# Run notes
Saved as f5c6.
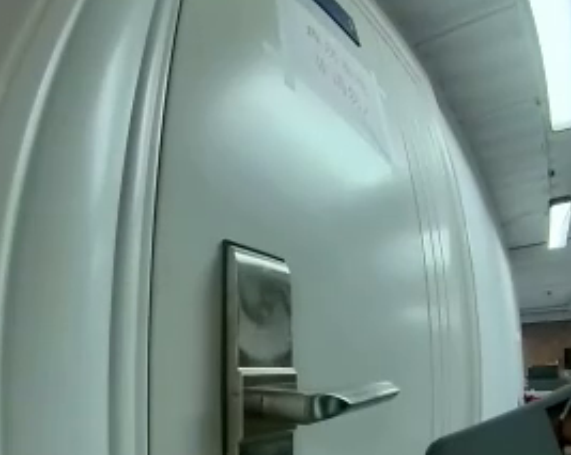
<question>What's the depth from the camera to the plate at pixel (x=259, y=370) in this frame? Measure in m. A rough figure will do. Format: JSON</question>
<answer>{"estimate_m": 0.22}</answer>
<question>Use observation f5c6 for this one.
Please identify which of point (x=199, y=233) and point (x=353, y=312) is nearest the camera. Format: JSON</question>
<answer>{"estimate": "point (x=199, y=233)"}</answer>
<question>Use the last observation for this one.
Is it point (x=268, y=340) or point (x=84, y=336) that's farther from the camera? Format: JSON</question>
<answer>{"estimate": "point (x=268, y=340)"}</answer>
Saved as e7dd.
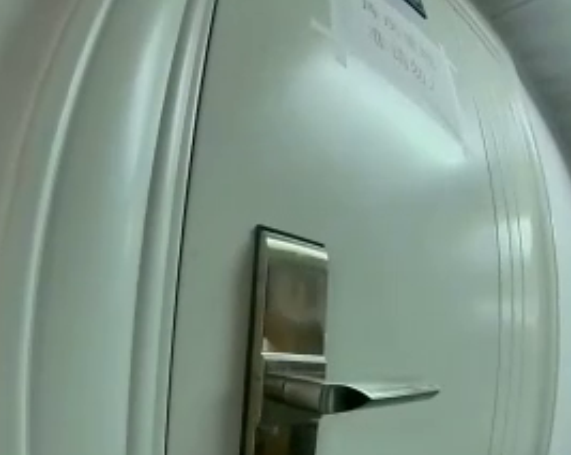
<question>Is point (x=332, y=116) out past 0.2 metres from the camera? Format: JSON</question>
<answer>{"estimate": true}</answer>
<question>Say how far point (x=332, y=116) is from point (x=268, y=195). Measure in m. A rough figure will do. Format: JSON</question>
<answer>{"estimate_m": 0.14}</answer>
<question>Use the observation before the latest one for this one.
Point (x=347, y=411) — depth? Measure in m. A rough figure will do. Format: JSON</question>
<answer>{"estimate_m": 0.20}</answer>
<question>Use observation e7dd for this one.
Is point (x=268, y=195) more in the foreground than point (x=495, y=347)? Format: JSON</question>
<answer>{"estimate": true}</answer>
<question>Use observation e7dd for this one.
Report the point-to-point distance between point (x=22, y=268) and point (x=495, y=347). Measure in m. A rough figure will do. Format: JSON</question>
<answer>{"estimate_m": 0.63}</answer>
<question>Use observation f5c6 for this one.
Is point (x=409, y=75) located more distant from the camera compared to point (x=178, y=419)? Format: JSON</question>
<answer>{"estimate": true}</answer>
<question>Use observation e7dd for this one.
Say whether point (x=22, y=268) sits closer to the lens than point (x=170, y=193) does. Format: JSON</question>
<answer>{"estimate": true}</answer>
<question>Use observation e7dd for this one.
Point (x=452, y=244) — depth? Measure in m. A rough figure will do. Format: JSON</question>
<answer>{"estimate_m": 0.45}</answer>
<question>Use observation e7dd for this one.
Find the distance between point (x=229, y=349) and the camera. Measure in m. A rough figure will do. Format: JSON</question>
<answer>{"estimate_m": 0.22}</answer>
